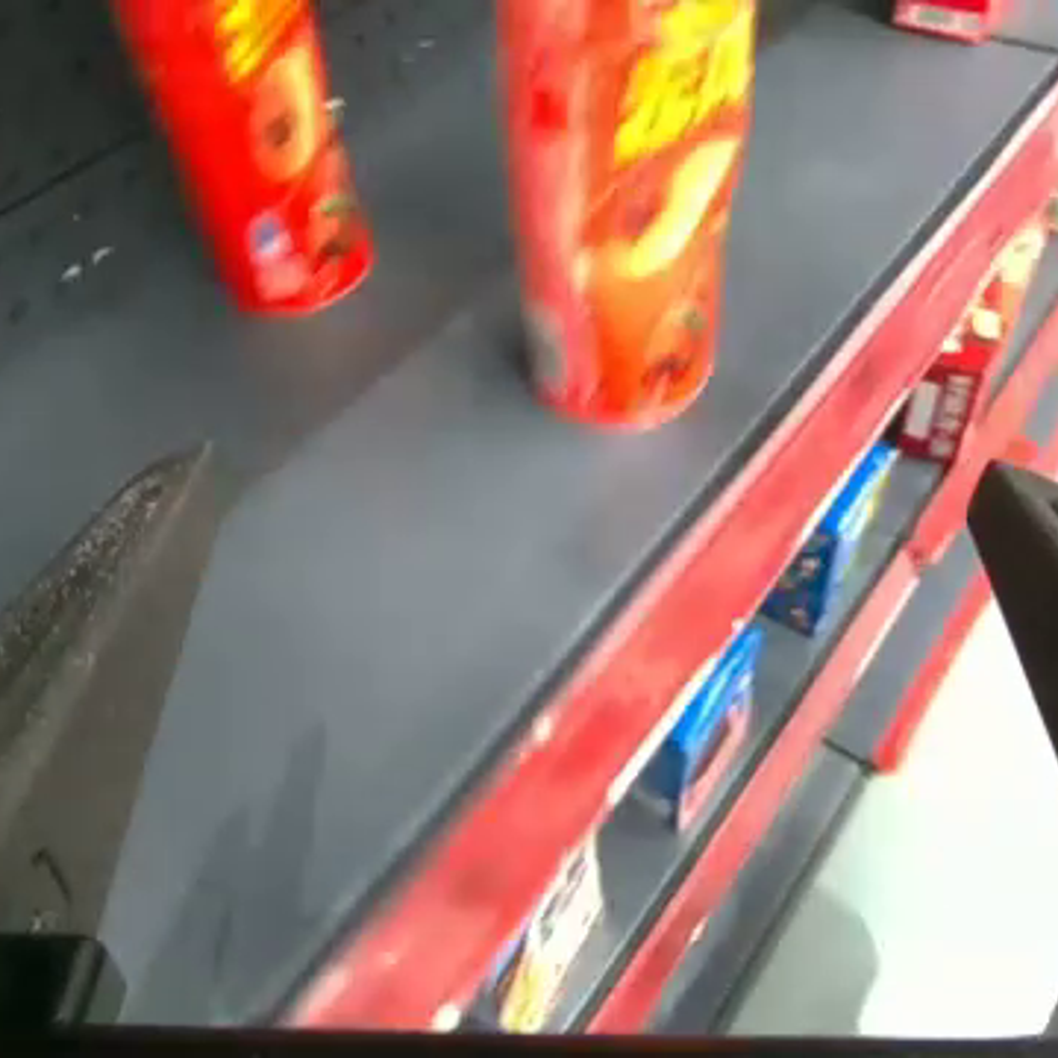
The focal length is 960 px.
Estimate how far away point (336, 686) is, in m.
0.313
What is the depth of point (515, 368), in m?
0.389
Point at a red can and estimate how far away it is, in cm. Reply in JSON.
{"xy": [230, 57], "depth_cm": 33.7}
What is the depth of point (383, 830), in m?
0.282
